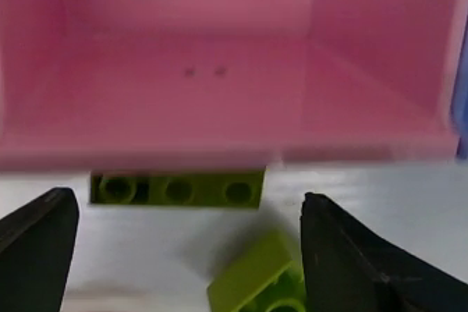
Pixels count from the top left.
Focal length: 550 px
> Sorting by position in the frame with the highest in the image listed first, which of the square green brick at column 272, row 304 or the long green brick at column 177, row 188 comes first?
the long green brick
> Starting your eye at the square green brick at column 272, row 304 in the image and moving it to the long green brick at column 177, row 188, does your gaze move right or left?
left
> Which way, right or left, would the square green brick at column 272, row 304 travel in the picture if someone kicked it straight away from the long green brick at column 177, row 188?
right
